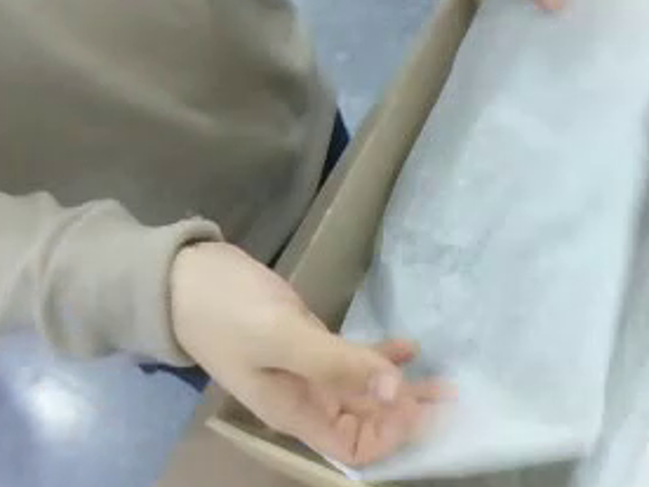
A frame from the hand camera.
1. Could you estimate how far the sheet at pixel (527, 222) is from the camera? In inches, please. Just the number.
17.2
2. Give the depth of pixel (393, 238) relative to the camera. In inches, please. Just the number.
20.0
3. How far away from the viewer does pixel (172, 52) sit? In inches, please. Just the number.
22.6
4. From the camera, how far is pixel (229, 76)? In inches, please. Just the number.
24.6
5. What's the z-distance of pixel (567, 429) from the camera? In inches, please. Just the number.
14.9
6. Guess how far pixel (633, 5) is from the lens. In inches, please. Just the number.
17.1
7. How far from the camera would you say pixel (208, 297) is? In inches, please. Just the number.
15.6
